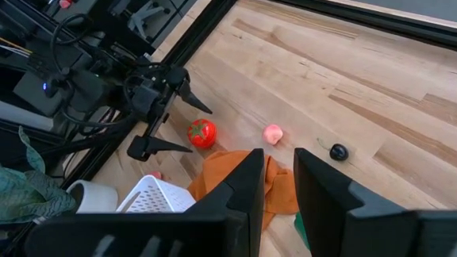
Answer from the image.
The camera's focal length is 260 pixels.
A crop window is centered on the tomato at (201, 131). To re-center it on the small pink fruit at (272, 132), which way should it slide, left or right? Right.
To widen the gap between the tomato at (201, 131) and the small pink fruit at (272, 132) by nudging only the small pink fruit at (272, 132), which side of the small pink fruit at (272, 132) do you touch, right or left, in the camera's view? Left.
